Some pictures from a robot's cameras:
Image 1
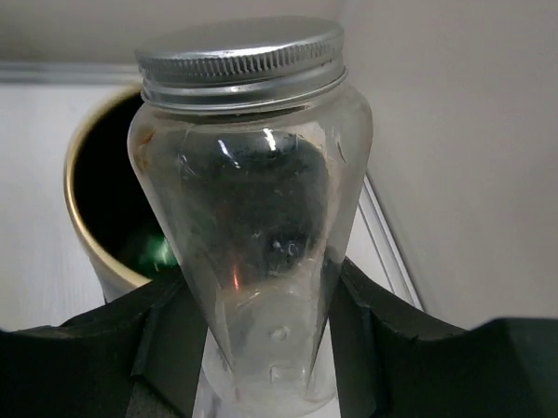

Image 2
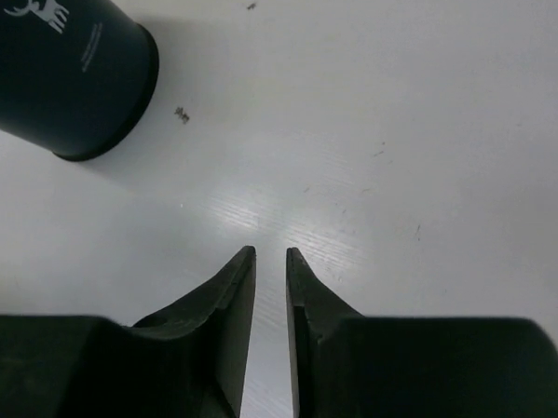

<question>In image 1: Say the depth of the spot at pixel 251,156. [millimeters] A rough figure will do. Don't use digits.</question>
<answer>Seventy-nine millimetres</answer>
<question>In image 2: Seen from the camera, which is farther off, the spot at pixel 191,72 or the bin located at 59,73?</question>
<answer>The spot at pixel 191,72</answer>
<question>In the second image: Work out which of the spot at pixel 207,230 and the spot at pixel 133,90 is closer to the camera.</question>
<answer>The spot at pixel 207,230</answer>
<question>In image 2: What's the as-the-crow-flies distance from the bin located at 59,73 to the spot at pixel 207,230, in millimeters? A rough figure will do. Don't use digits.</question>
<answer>Two hundred thirty-nine millimetres</answer>
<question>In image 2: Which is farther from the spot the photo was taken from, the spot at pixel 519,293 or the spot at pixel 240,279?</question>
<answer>The spot at pixel 519,293</answer>
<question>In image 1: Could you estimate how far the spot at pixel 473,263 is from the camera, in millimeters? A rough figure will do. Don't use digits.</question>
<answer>Five hundred two millimetres</answer>
